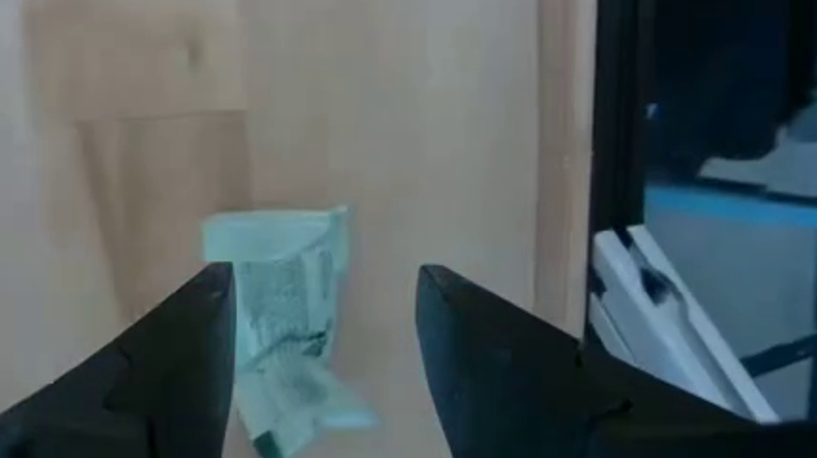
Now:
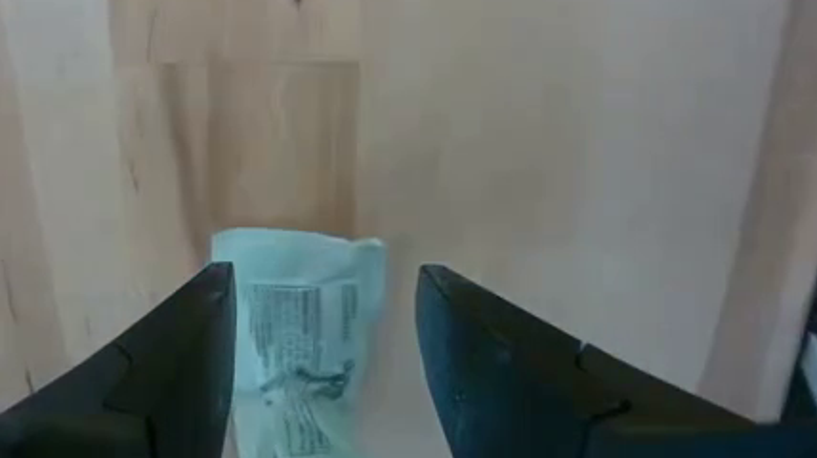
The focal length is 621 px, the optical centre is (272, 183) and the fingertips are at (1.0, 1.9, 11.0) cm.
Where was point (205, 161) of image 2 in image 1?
[122, 206]
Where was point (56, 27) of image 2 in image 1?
out of view
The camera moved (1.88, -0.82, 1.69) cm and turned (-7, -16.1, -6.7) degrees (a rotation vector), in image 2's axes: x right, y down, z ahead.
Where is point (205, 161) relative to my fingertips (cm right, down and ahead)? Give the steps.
Same point in image 1: (122, 206)
Lens distortion: small
Without the rotation = (122, 206) rotated by (7, 16.1, 6.7) degrees = (302, 123)
Disparity in x = 302 - 205 = 97 px
Pixels from centre = 302 - 272 = 30 px
Depth = (focal length * move right - pixels from centre * move ahead) / disparity = (621 * 1.88 - 30 * 1.69) / 97 = (1167.48 - 50.7) / 97 = 1116.78 / 97 = 11.5 cm
Right of the camera = (x - centre x) * depth / focal length = (205 - 272) * 11.5 / 621 = -1.2 cm
Down from the camera = (y - centre y) * depth / focal length = (161 - 183) * 11.5 / 621 = -0.4 cm
From the fingertips = (right, down, depth) - fingertips = (-1.2, -0.4, 11.5) - (1.0, 1.9, 11.0) = (-2.2, -2.3, 0.5) cm
Would closing now pinch that exact spot? no
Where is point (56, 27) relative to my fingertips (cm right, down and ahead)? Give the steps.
Same point in image 1: out of view, so can't triangulate
Estimated depth: about 10.8 cm
Right of the camera = (x - centre x) * depth / focal length = (56 - 272) * 10.8 / 621 = -3.8 cm
Down from the camera = (y - centre y) * depth / focal length = (27 - 183) * 10.8 / 621 = -2.7 cm
From the fingertips = (right, down, depth) - fingertips = (-3.8, -2.7, 10.8) - (1.0, 1.9, 11.0) = (-4.8, -4.6, -0.2) cm
Would closing now pinch that exact spot? no
